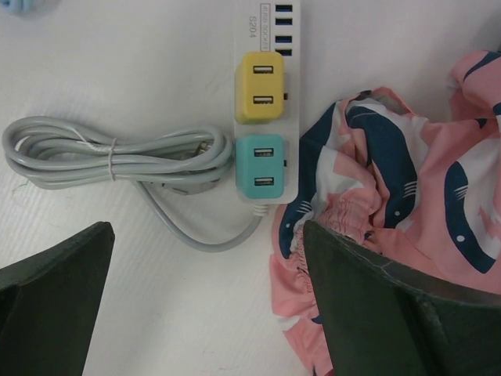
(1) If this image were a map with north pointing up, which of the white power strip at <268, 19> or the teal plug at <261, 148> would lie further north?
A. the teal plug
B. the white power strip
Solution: B
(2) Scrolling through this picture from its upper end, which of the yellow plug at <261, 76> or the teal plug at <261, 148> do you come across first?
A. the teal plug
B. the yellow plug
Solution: B
